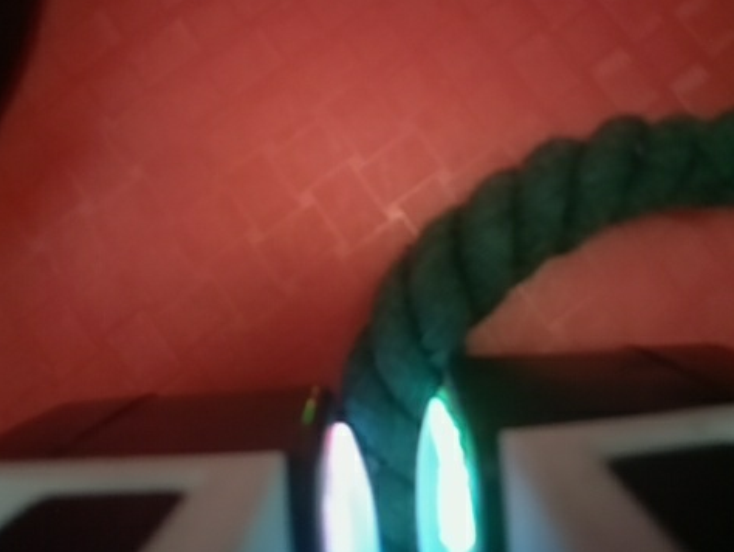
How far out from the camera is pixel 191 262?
6.6 centimetres

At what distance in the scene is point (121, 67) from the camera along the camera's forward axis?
0.07 meters

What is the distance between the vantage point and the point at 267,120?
0.07 metres

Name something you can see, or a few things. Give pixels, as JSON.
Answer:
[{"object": "green rope", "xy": [572, 199]}]

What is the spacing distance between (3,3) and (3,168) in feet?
0.07

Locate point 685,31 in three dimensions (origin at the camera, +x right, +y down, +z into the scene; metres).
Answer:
(0.045, -0.034, 0.066)

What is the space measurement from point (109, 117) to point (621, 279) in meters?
0.07

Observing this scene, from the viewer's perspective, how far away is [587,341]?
2.54 inches

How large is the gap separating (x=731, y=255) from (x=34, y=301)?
9.2 cm

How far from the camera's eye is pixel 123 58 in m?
0.07

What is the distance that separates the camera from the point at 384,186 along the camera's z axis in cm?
6.6

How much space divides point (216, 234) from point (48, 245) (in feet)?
0.07

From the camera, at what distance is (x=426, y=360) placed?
6.1 cm

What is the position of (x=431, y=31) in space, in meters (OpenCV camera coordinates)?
(0.009, -0.033, 0.066)

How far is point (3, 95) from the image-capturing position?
0.07 metres
